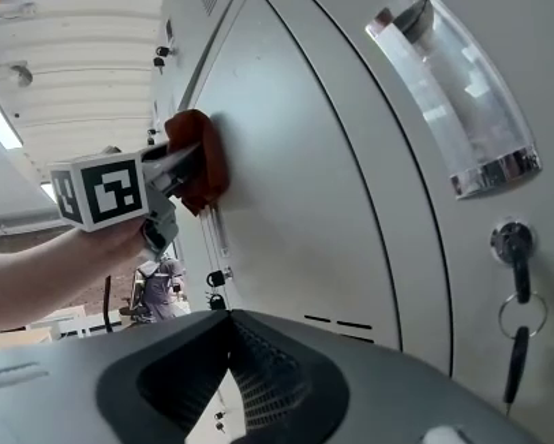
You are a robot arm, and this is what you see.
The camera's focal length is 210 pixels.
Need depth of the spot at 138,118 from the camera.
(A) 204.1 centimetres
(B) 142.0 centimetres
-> (A) 204.1 centimetres
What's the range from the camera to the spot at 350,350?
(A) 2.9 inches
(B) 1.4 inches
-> (A) 2.9 inches
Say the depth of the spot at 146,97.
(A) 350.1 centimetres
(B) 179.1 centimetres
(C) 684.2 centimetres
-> (B) 179.1 centimetres
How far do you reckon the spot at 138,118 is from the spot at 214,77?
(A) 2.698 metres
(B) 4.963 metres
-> (A) 2.698 metres
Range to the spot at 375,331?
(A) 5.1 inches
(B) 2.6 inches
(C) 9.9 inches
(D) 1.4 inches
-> (A) 5.1 inches
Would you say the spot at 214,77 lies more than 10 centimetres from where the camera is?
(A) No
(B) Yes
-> (B) Yes
